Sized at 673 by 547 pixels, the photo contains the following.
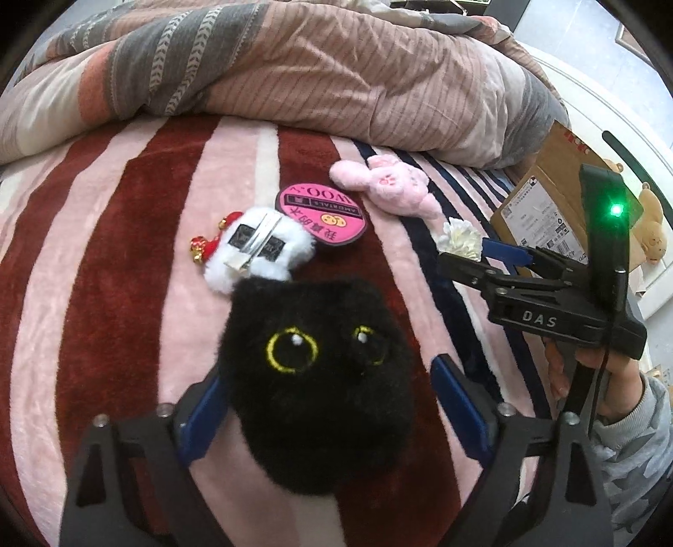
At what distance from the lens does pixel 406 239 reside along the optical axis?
8.62 inches

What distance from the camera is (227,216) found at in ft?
0.505

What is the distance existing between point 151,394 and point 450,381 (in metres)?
0.137

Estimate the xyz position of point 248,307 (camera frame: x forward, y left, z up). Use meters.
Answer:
(0.097, 0.034, -0.009)

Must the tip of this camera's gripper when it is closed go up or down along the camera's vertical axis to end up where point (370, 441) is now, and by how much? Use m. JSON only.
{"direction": "down", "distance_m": 0.021}

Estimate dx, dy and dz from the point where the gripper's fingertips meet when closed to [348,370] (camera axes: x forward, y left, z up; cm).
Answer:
(-4.1, -0.5, 0.4)

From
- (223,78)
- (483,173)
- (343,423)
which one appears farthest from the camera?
(483,173)

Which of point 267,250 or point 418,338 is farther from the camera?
point 418,338

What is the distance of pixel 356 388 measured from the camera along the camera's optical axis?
0.086 meters

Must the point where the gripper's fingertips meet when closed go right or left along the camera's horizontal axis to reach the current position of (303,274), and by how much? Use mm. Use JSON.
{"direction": "left", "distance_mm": 20}

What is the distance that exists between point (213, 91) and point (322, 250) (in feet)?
0.842

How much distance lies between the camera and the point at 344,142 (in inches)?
12.28

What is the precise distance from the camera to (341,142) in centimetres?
30.9

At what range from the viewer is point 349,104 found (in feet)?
0.909

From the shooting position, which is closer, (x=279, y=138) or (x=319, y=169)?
(x=319, y=169)

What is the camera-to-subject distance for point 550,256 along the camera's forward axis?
0.575 ft

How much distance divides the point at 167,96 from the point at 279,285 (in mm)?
301

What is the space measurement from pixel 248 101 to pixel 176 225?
0.207 meters

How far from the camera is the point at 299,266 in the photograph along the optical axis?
0.519ft

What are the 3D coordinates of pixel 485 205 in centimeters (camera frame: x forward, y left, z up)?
(34.0, -23.4, 12.2)

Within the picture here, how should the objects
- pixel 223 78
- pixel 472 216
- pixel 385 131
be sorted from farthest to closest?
pixel 385 131, pixel 472 216, pixel 223 78

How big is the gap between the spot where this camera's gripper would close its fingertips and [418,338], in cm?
6.4

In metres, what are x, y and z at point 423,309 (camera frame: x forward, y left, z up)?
(0.179, -0.064, -0.018)

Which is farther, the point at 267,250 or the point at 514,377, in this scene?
the point at 514,377

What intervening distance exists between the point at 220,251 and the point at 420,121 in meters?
0.341

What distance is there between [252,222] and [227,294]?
44 millimetres

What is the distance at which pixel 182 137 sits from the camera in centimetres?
21.3
